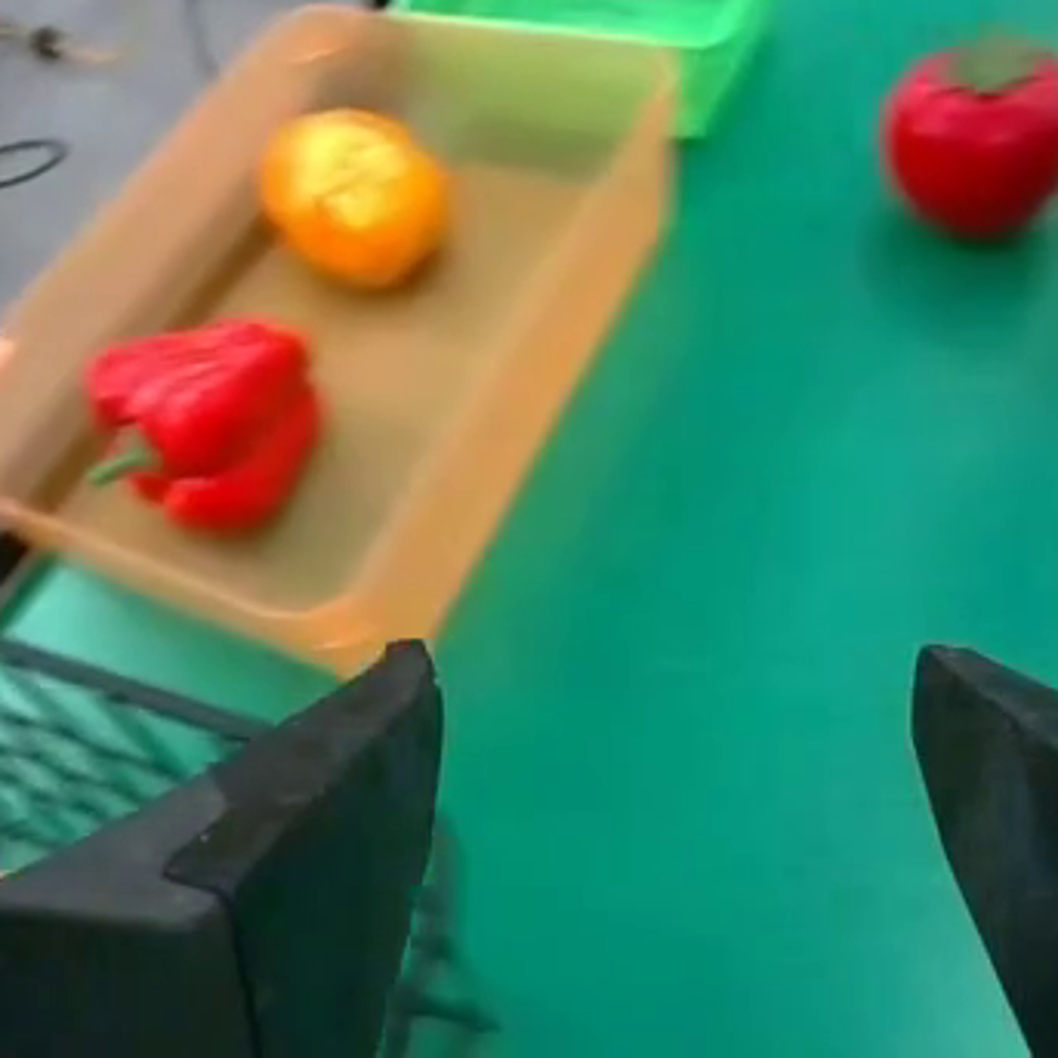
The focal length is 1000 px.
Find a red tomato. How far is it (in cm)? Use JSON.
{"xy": [982, 134], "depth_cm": 33.5}
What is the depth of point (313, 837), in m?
0.070
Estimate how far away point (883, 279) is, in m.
0.378
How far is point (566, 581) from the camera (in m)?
0.332
